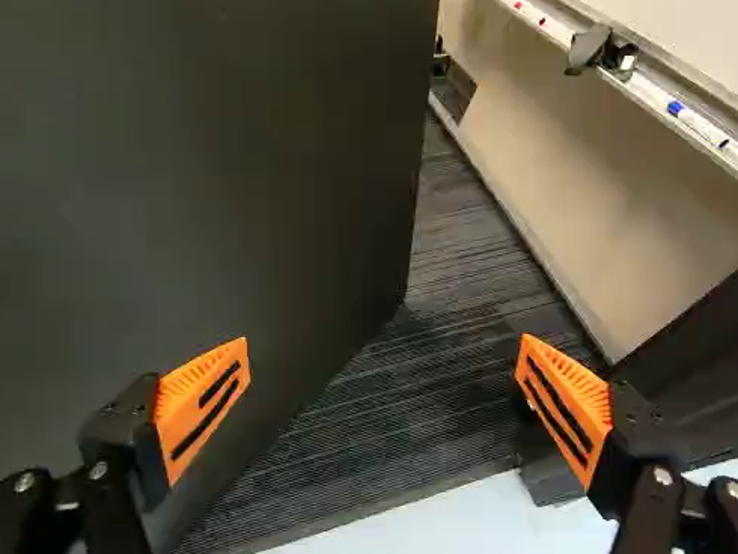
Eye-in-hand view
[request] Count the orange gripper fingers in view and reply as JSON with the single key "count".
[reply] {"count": 2}
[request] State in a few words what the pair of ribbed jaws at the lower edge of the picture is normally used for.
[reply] Gripping and picking up objects
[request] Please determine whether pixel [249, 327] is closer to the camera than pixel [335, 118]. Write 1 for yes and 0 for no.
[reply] 0
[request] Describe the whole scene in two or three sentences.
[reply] The view looks down past a large, plain dark panel on the left toward a dark floor with a streaked, striped texture. On the right is a beige wall, with a pale ledge near the top holding what look like markers and a dark object. Two orange gripper fingers reach in from the bottom, where a white surface is also partly visible.
